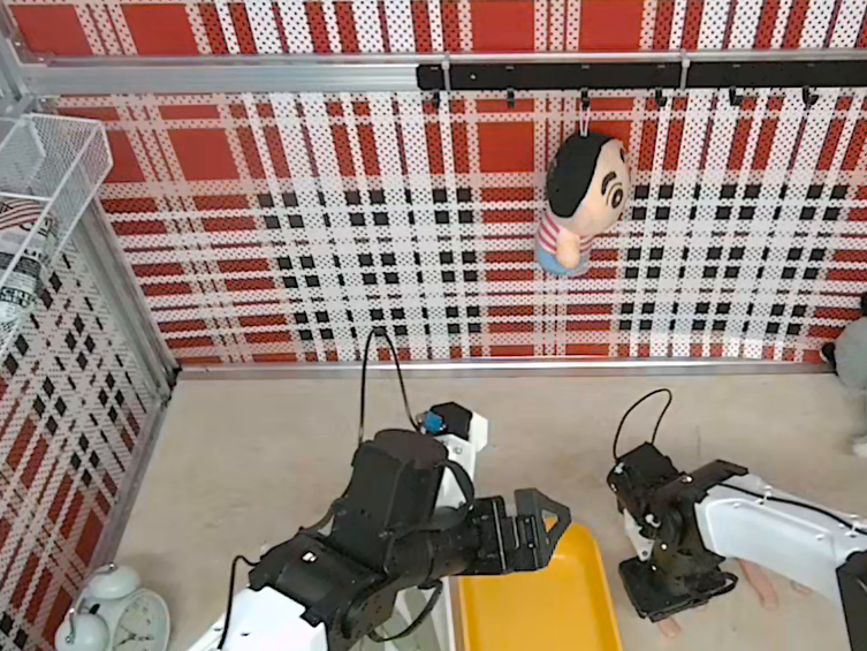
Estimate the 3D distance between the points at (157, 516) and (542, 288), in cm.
60.3
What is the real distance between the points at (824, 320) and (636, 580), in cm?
56.8
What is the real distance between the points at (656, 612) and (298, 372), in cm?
70.4
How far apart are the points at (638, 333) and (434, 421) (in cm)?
62.8
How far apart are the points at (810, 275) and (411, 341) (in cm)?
58.4
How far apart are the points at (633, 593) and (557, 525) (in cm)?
18.2
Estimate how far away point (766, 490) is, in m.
0.702
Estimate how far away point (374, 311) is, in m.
1.228
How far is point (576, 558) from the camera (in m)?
1.009
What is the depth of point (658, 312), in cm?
123.7
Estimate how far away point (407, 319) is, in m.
1.237
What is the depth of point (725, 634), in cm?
97.1
